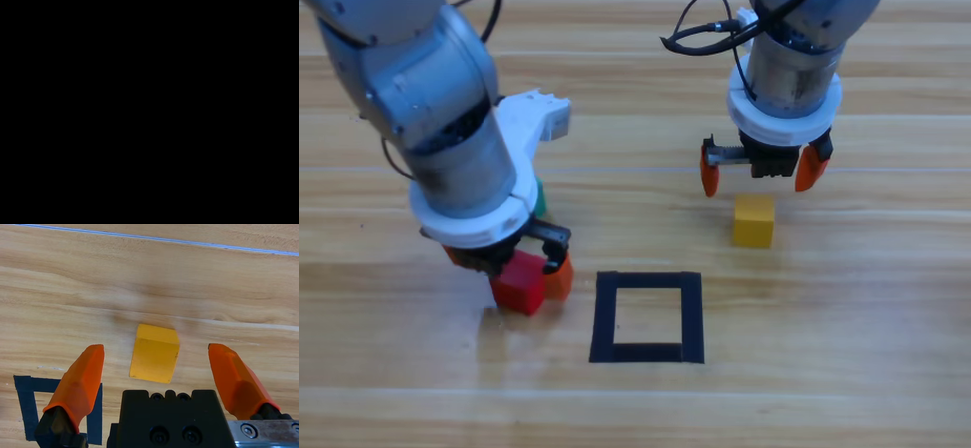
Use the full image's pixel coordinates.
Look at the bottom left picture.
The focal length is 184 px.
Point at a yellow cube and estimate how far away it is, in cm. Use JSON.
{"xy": [154, 353], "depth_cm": 15.6}
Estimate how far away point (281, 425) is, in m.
0.075
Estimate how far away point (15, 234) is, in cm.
15.7
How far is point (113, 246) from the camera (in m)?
0.161
